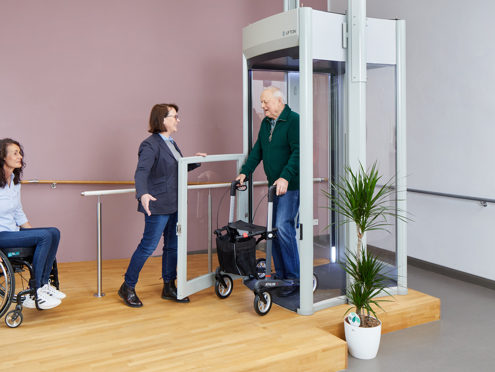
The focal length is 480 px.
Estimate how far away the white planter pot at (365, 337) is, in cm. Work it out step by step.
Opposite edges: (344, 319), (374, 357)
Actual size ≈ 28.7 cm
Size in pixels = √((374 - 344)² + (357 - 319)²) = 48 px
Depth = focal length · actual size / size in pixels = 480 · 28.7 / 48 = 287.0 cm
